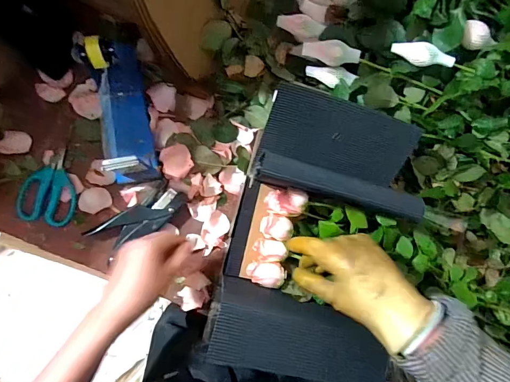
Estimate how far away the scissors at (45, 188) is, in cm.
53.3
